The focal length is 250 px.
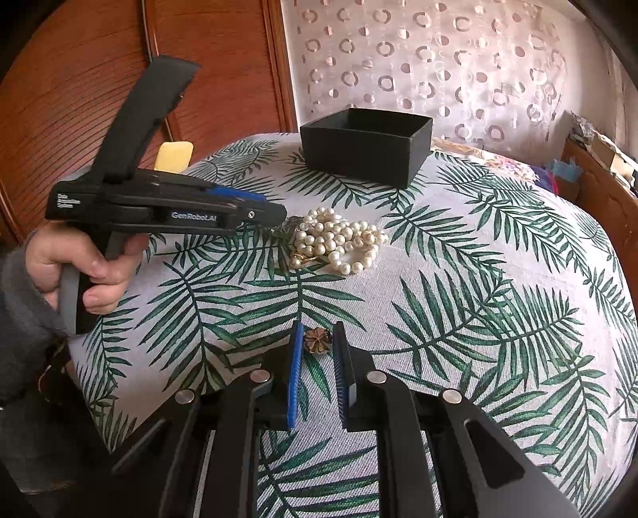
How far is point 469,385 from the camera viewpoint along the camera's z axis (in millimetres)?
101

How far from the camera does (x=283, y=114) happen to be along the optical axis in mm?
1250

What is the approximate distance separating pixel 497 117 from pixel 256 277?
7.105 feet

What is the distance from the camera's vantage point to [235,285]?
16.8 centimetres

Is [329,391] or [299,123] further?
[299,123]

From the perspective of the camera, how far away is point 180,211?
4.58 inches

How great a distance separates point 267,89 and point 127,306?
1.348 meters

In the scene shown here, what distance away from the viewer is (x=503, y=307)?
0.418 ft

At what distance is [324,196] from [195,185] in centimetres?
12.4

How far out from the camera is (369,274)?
162 mm

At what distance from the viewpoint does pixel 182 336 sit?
14.2 centimetres

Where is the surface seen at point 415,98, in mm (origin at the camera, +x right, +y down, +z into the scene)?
(790, -1382, 1525)

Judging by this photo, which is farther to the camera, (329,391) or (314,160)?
(314,160)

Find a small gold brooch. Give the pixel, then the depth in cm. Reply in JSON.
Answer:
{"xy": [317, 340], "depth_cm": 12.7}

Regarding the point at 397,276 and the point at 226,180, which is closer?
the point at 397,276

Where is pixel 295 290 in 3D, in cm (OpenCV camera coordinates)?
(-1.4, 1.4, 16.0)

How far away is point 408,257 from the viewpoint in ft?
0.551

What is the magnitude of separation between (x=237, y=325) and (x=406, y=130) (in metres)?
0.313
